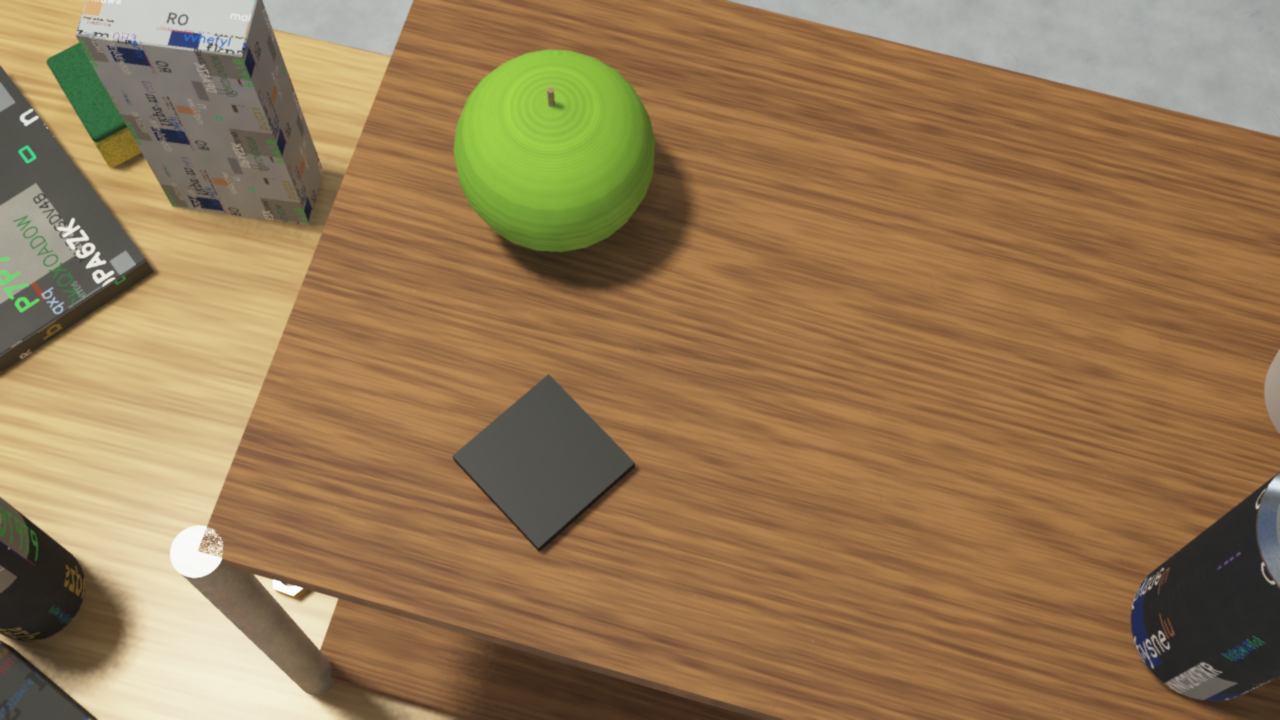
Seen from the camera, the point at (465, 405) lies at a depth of 62.3 centimeters.
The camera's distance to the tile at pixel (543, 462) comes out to 60.9 centimeters.
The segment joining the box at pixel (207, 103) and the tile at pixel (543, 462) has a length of 32.0 centimeters.
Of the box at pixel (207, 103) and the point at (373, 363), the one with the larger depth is the box at pixel (207, 103).
